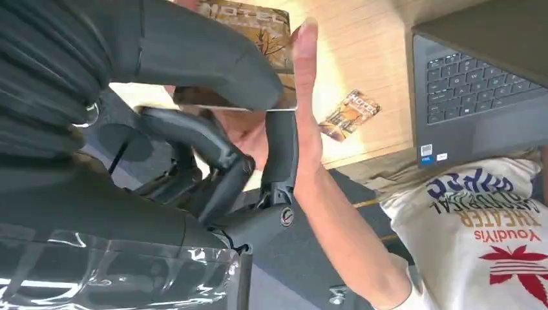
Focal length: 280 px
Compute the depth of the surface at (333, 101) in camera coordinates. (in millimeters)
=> The surface at (333, 101) lies at roughly 381 millimeters from the camera.
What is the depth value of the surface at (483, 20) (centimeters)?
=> From where the picture was taken, the surface at (483, 20) is about 23.3 centimeters away.
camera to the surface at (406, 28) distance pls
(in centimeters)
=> From the viewpoint of this photo, the surface at (406, 28) is 30.8 centimeters away.
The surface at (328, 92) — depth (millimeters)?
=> The distance from the camera to the surface at (328, 92) is 371 millimeters.
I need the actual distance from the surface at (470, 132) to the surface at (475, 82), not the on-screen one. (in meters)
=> The surface at (470, 132) and the surface at (475, 82) sit about 0.089 meters from each other.
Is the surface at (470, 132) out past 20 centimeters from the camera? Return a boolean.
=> true
